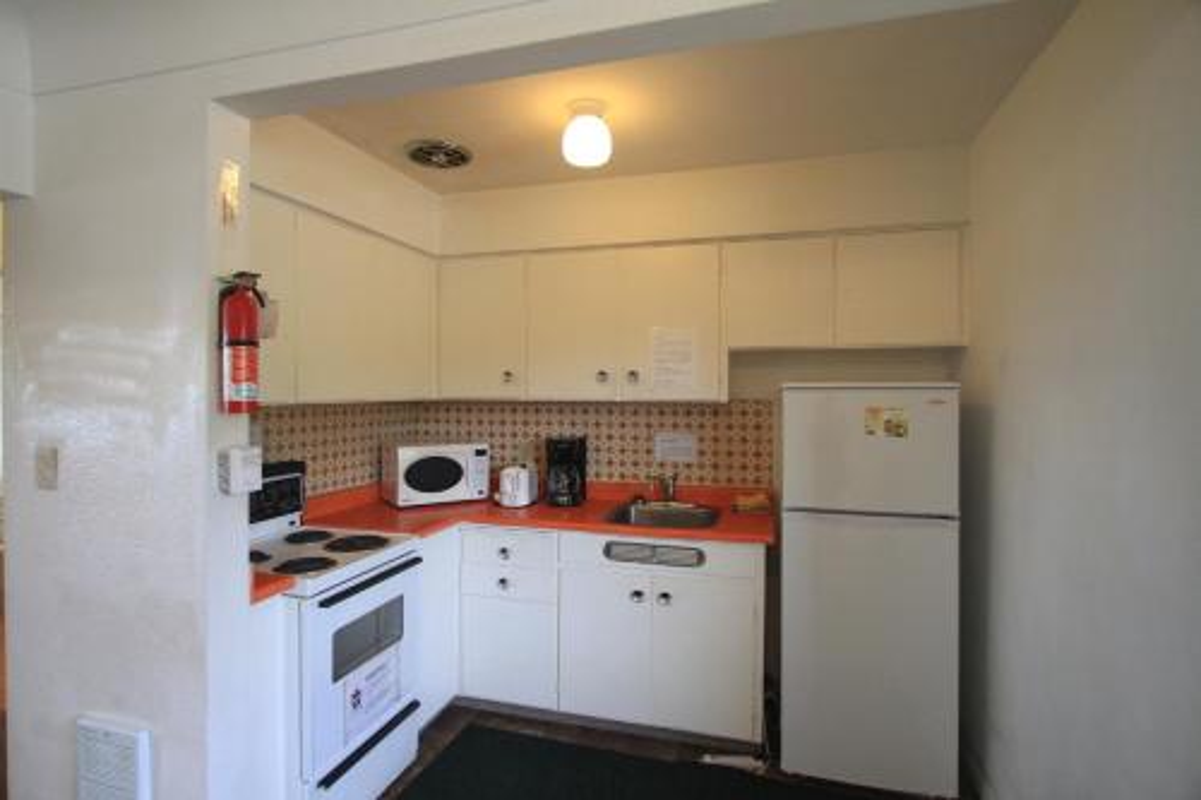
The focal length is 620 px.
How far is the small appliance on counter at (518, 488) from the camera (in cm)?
280.4
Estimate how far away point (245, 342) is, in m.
1.467
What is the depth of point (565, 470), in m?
2.891
